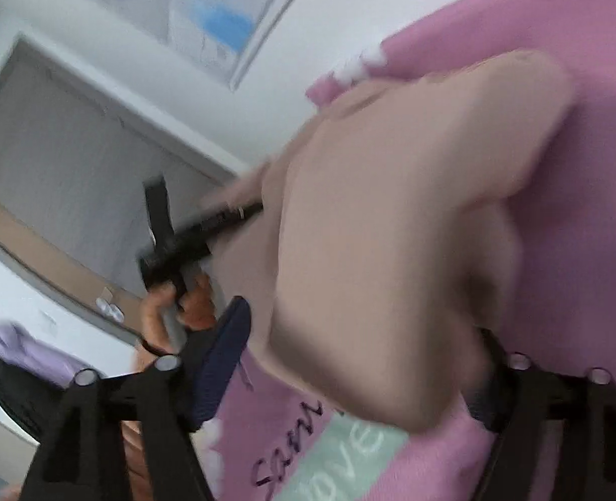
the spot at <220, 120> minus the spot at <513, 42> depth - 66.4 centimetres
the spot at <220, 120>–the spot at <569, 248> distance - 87.0 centimetres
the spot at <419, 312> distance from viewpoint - 9.4 centimetres
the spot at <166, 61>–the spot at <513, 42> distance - 67.0 centimetres
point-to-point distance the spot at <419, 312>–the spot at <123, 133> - 127.4 centimetres
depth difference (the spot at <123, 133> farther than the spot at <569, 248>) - 90.6 centimetres
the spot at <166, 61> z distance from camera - 54.0 centimetres
